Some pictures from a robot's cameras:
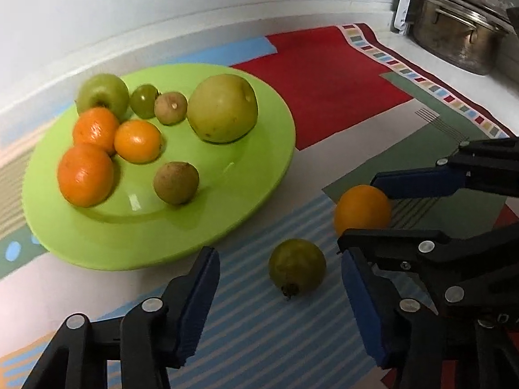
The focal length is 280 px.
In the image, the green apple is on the left.
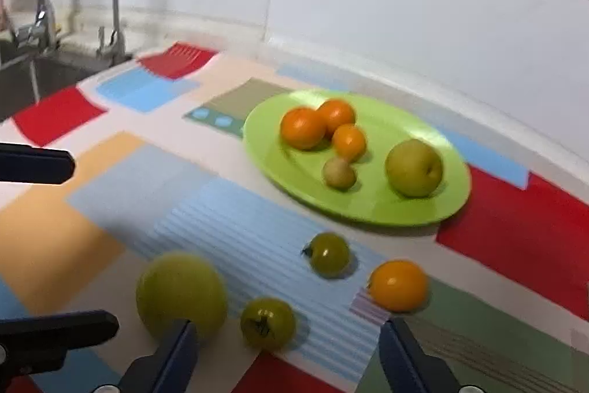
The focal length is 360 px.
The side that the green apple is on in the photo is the right.
